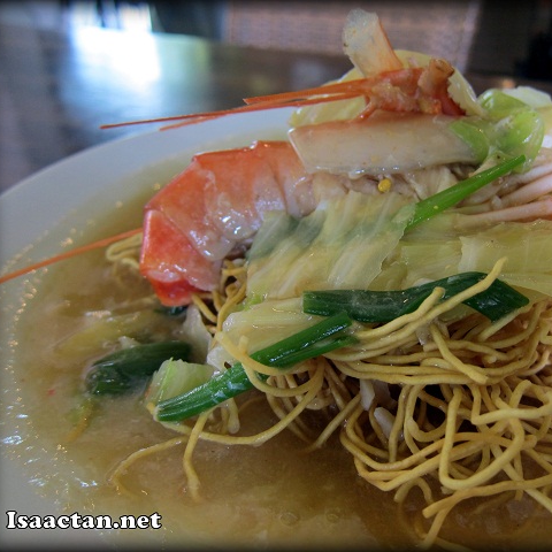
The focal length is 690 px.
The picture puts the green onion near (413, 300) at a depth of 13.1 centimetres.
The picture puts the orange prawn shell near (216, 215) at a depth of 16.6 centimetres.
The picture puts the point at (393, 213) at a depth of 14.9 centimetres.
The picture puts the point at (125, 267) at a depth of 19.0 centimetres.
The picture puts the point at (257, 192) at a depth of 16.6 centimetres.
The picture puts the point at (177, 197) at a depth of 16.8 centimetres.
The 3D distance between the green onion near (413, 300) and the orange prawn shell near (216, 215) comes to 6.0 centimetres.
